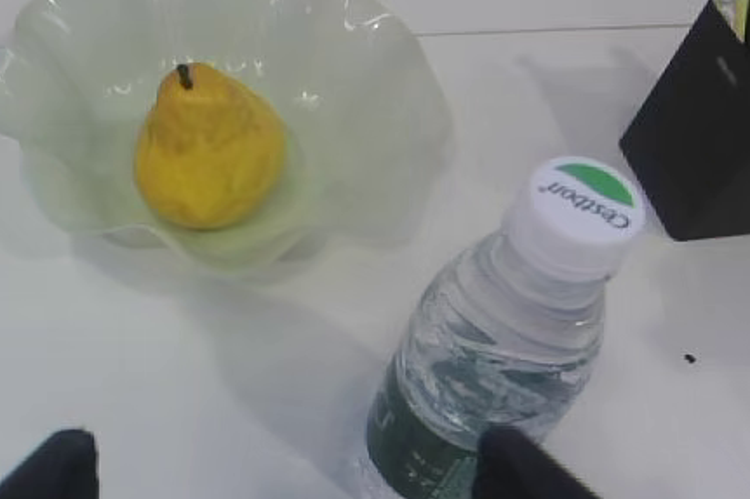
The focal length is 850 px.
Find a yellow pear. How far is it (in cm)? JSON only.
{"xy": [209, 146], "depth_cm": 37.5}
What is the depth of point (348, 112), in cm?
46.1
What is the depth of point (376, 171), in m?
0.43
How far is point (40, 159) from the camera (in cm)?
38.4
